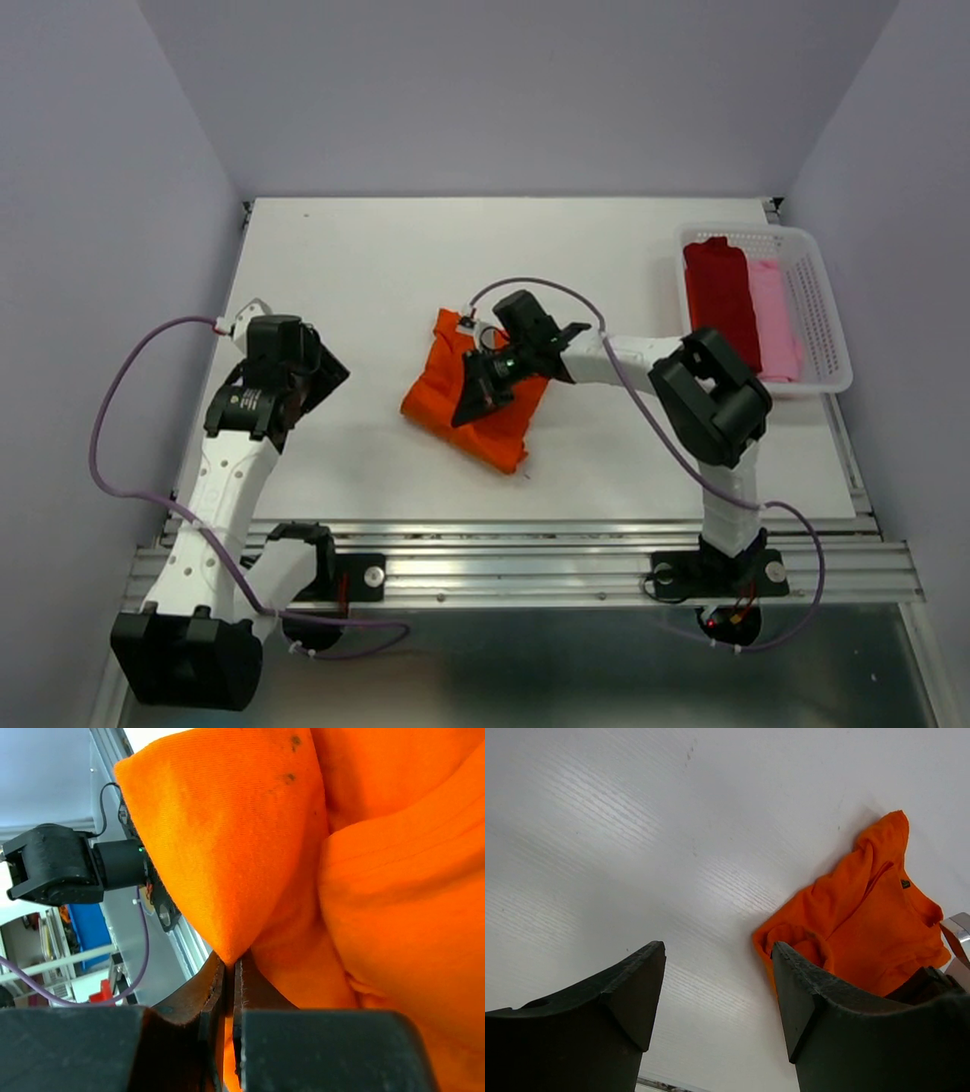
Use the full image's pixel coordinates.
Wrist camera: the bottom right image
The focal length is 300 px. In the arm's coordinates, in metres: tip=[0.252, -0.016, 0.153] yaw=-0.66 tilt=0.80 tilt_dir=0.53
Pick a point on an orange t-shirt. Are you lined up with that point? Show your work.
Orange t-shirt: at (864, 925)
Where the gripper would land, going straight down: (667, 908)
Error right in the image: about 0.233 m
Error up in the image: about -0.032 m
Image right, in the arm's axes = (cos(yaw), sin(yaw)) = (cos(-0.66), sin(-0.66)) = (0.790, -0.613)
Image up, in the arm's axes = (-sin(yaw), cos(yaw)) = (0.613, 0.790)
Move = error right * image right + error up * image up = 0.233 * (0.790, -0.613) + (-0.032) * (0.613, 0.790) = (0.164, -0.168) m
Target = tip + move = (0.252, -0.016) + (0.164, -0.168) = (0.416, -0.184) m
Distance to move = sqrt(0.164^2 + (-0.168)^2) = 0.235 m
Lined up (within 0.02 m)? 0.235 >= 0.02, so no
